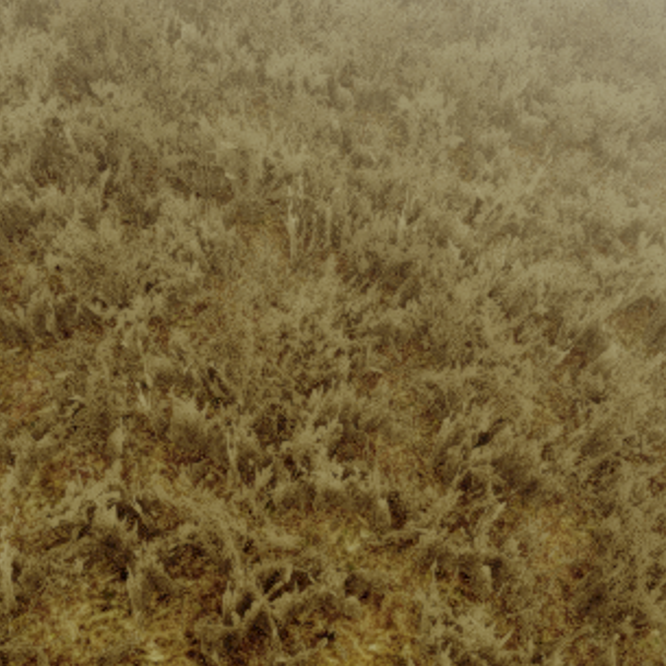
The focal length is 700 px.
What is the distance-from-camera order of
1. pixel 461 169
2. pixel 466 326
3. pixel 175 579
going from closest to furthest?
pixel 175 579, pixel 466 326, pixel 461 169

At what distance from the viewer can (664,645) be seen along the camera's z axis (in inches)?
127

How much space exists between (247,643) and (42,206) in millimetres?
2684

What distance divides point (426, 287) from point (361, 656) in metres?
1.94

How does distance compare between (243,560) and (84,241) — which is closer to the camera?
(243,560)

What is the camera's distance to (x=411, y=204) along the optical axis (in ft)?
13.6

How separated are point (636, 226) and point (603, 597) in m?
3.03

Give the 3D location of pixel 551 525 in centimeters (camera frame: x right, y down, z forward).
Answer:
(115, 101, 355)

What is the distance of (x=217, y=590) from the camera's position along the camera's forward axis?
3.09 meters

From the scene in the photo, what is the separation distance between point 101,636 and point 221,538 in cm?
65

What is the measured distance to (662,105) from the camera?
20.3ft

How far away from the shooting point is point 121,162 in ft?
14.2

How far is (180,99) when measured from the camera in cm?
450

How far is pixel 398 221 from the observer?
4.58 metres

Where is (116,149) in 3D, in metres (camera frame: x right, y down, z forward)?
(-1.26, -1.08, 4.28)

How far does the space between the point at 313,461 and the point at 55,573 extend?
118cm

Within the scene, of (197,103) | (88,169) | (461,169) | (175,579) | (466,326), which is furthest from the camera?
(461,169)

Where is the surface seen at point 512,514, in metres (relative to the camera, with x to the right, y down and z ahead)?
(0.94, 0.95, 3.55)

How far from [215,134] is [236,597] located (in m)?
2.63

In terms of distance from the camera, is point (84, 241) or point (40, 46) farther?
point (40, 46)

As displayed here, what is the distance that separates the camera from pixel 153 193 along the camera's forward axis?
445cm

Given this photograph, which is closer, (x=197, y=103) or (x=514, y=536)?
(x=514, y=536)

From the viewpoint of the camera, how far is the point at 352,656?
9.82 ft
